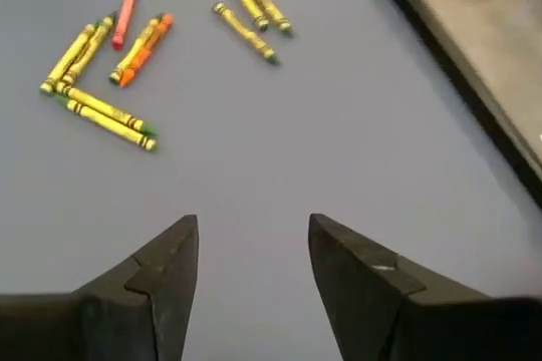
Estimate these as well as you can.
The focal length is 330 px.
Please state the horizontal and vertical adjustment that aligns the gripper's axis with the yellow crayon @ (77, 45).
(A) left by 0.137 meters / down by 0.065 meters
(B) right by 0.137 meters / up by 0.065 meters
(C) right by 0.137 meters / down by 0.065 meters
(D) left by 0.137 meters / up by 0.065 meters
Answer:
D
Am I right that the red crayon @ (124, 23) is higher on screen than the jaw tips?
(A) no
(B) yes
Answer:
B
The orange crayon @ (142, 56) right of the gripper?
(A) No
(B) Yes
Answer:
A
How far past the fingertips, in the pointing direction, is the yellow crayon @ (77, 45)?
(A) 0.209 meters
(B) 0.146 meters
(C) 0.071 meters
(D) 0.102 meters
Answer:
A
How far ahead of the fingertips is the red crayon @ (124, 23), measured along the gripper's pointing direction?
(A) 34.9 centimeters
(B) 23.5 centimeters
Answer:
B
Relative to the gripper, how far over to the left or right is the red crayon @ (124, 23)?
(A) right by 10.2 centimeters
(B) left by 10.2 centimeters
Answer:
B
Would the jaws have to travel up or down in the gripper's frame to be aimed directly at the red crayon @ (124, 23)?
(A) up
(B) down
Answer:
A
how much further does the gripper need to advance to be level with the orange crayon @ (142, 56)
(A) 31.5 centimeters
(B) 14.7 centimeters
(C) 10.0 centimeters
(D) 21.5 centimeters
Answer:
D
